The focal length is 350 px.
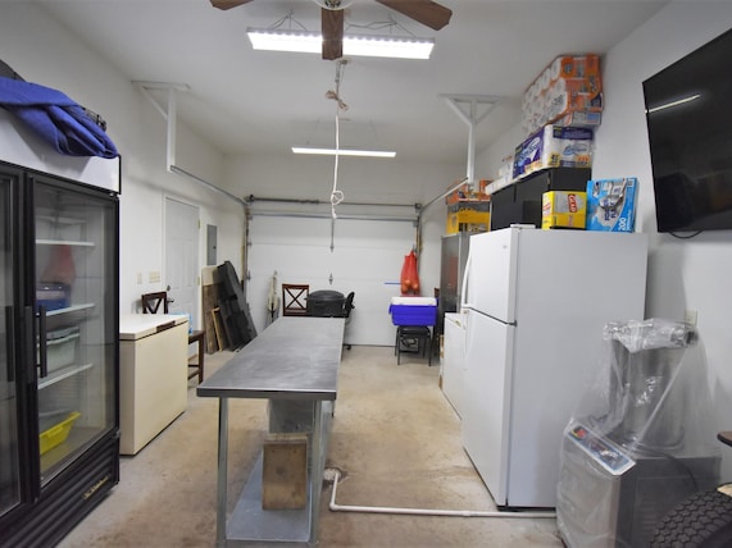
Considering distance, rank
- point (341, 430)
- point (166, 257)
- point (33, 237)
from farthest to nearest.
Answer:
point (166, 257) → point (341, 430) → point (33, 237)

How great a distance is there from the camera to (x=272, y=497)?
1.89 m

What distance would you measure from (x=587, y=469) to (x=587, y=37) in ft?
8.79

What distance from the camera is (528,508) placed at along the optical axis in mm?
2097

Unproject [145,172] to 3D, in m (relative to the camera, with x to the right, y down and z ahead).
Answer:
(-2.18, -1.01, 3.37)

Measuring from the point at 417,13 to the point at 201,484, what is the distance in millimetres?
3008

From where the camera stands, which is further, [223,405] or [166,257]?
[166,257]

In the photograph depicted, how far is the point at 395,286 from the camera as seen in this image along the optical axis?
583 centimetres

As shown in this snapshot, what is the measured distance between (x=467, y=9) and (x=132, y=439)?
3.62 m

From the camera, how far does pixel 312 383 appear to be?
5.22 ft

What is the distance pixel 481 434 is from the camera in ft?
7.61

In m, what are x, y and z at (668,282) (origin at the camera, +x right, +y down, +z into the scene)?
(1.72, 0.05, 2.03)

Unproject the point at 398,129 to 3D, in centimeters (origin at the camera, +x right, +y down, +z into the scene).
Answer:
(39, -178, 430)

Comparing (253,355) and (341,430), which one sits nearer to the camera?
(253,355)

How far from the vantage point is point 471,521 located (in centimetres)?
199

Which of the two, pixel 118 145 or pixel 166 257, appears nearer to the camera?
pixel 118 145

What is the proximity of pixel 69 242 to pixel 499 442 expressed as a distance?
2.73m

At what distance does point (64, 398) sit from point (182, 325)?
1.03 m

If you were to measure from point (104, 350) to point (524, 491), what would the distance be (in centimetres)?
271

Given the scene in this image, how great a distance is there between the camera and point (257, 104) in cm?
360

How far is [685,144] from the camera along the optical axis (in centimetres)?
172

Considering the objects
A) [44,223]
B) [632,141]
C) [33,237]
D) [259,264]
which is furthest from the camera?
[259,264]

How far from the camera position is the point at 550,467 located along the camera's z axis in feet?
6.80
